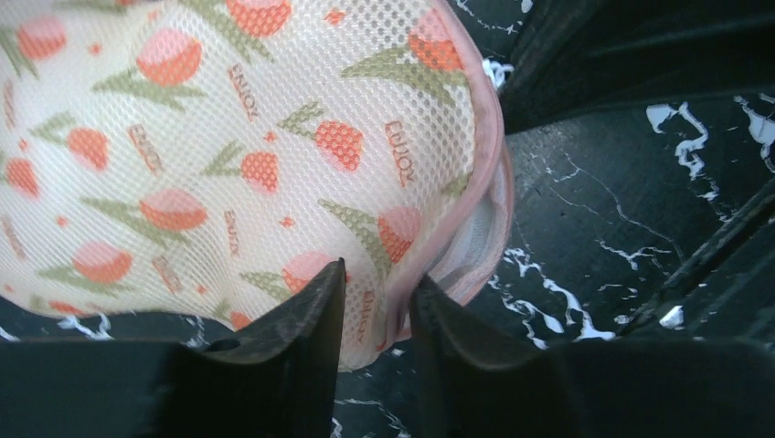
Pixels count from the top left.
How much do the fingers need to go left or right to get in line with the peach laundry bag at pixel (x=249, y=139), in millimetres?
Left 52 mm.
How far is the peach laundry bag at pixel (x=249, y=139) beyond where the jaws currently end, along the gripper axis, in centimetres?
Roughly 4.9 cm.
